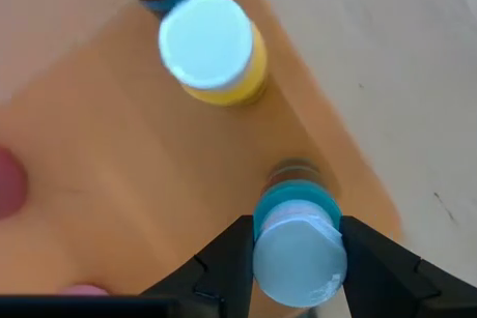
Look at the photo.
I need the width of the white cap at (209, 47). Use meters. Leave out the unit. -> 0.026
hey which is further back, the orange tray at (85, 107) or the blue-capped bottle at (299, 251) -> orange tray
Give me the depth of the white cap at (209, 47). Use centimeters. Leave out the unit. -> 9.4
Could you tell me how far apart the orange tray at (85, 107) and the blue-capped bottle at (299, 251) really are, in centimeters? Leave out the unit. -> 17.0
